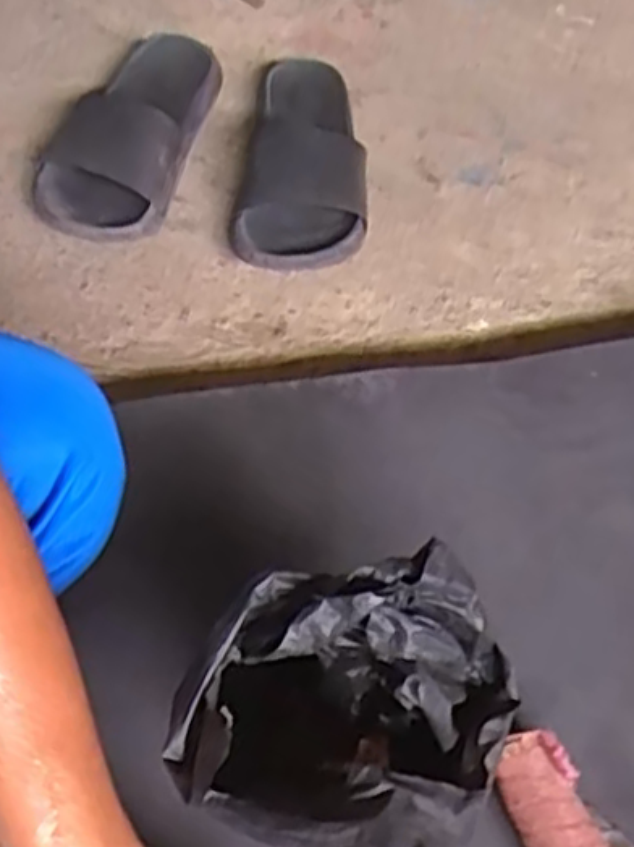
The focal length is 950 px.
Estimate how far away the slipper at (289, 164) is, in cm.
87.5
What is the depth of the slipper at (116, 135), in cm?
85.0
